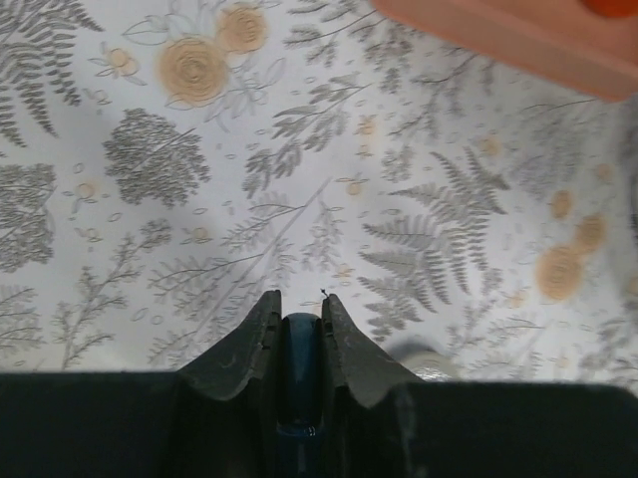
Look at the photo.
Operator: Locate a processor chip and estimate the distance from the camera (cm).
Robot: This image doesn't seem to have a processor chip in it.
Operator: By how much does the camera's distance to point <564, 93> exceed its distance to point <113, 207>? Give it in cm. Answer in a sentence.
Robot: The depth offset of point <564, 93> relative to point <113, 207> is 7.4 centimetres.
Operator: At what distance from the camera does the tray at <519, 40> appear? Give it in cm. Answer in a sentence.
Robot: The distance between the lens and the tray at <519, 40> is 28.4 centimetres.
